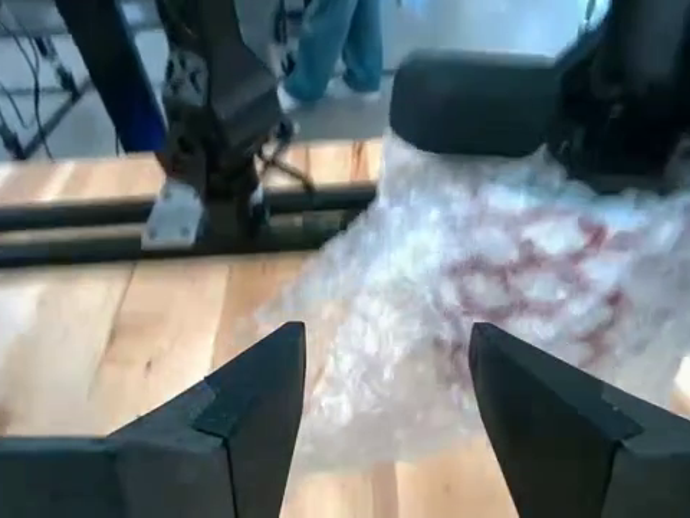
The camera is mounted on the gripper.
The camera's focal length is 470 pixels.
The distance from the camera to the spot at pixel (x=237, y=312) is 16.5 inches.
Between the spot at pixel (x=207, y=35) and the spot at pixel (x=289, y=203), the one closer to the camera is the spot at pixel (x=207, y=35).
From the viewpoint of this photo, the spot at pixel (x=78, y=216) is 20.3 inches away.
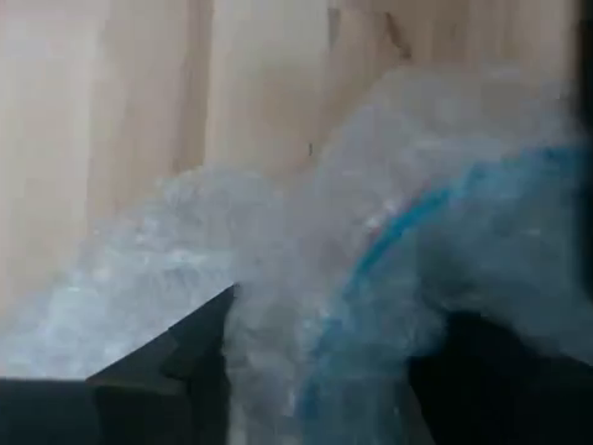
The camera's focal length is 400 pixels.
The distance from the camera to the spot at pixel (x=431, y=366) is 3.3 inches.
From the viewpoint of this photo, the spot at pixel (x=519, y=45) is 6.6 inches away.
